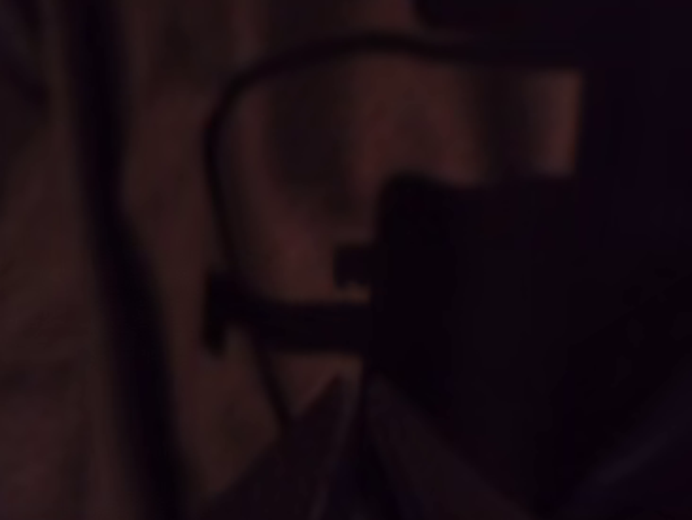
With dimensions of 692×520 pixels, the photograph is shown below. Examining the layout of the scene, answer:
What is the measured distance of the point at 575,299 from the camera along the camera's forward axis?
20.4 cm

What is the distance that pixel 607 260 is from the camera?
19.8 cm

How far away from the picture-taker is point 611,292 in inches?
7.85

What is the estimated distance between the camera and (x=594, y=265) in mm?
199

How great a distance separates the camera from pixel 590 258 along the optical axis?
19.9cm
